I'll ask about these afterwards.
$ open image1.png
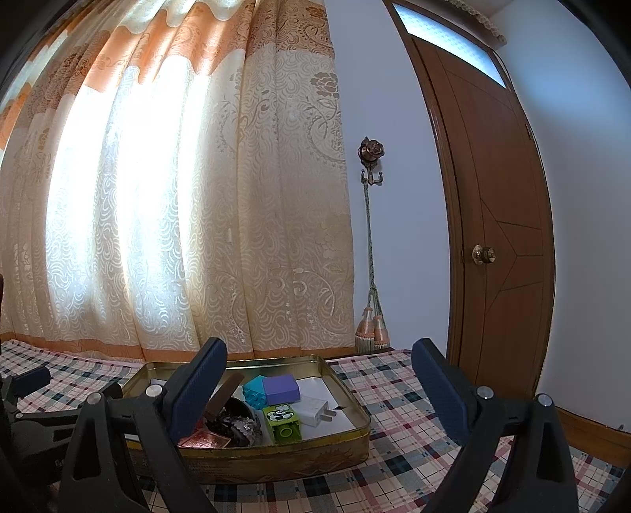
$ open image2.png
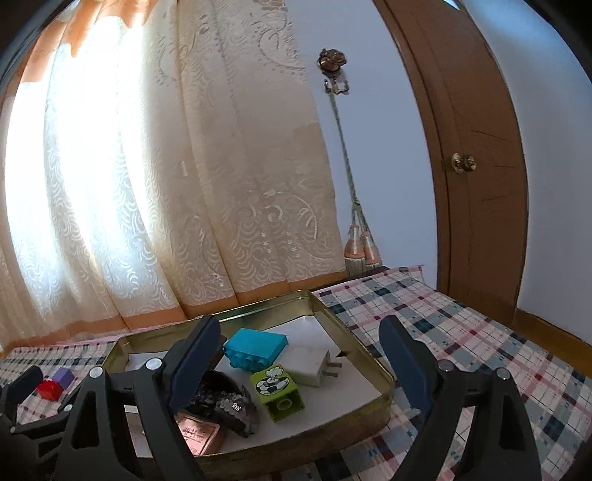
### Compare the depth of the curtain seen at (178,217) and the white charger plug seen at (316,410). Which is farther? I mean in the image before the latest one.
The curtain is deeper.

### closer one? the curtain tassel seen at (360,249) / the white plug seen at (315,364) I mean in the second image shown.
The white plug is nearer.

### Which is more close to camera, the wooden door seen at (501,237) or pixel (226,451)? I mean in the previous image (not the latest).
The closer one is pixel (226,451).

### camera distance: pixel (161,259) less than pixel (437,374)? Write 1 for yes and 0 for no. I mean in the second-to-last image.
0

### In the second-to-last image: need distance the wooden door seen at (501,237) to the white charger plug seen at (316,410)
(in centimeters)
I'd say 82cm.

